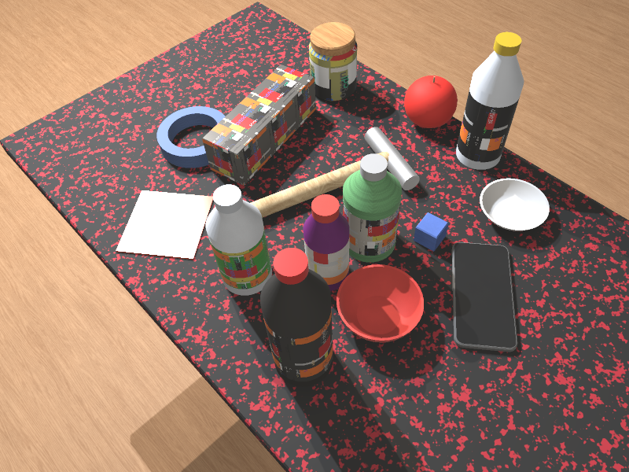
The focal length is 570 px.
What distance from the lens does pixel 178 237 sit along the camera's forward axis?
75.6cm

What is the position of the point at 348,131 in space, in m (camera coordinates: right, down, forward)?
(0.052, -0.160, 0.866)

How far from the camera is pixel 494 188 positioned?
0.767m

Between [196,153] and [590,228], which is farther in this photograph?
[196,153]

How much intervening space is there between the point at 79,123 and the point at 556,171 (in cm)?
128.7

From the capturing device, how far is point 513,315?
0.660 metres

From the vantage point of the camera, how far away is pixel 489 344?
0.639 m

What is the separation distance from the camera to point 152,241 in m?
0.753

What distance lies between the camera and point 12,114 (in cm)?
187.2

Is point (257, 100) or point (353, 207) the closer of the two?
point (353, 207)

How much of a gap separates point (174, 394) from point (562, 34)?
1.763 m

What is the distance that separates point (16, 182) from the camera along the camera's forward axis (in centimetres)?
168.7

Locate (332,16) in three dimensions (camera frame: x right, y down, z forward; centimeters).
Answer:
(6.7, -82.8, 213.1)

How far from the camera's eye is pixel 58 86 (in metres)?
1.950

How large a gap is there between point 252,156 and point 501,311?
0.389 metres

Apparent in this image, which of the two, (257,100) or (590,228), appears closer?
(590,228)

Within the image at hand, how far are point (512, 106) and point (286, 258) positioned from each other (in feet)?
1.330
